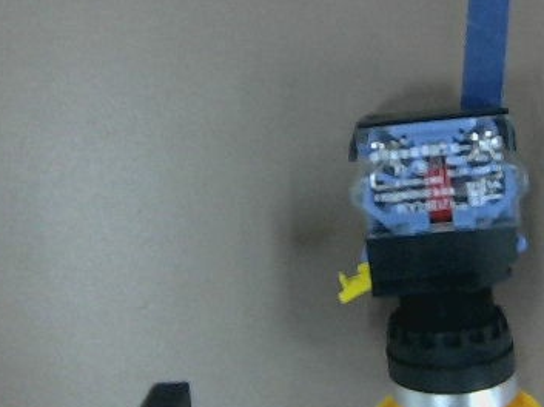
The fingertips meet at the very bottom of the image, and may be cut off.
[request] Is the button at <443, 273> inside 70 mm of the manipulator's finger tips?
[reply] Yes.
